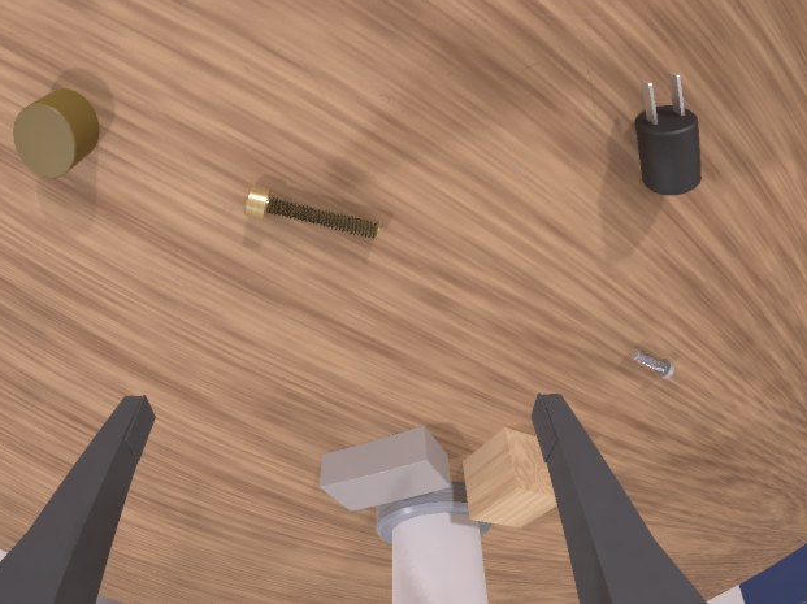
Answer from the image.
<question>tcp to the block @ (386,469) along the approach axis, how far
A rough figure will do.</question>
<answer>7 cm.</answer>
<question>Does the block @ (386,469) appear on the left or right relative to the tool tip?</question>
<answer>Right.</answer>
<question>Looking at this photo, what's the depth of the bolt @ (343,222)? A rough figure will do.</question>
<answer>19 cm.</answer>
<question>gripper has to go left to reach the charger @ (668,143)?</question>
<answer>No.</answer>
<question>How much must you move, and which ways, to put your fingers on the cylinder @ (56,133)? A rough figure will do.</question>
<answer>11 cm to the left / 6 cm up / 7 cm forward.</answer>
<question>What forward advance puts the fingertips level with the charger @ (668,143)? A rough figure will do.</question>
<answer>6 cm.</answer>
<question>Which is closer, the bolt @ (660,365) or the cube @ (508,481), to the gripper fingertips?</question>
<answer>The cube.</answer>
